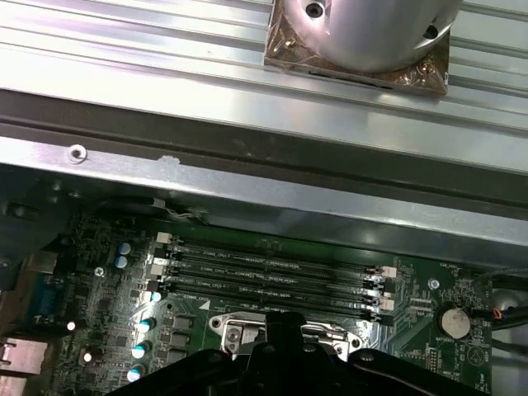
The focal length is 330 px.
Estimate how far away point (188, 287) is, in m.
0.218
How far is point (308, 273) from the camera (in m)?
0.224
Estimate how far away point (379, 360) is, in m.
0.106
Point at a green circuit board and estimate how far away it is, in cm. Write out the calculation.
Location: (224, 271)
Endpoints: (33, 305), (489, 302)
Size in pixels = √((489 − 33)² + (305 − 302)²) = 456 px
True size ≈ 30.5 cm
Distance = focal length × true size / size in pixels = 330 × 30.5 / 456 = 22.1 cm
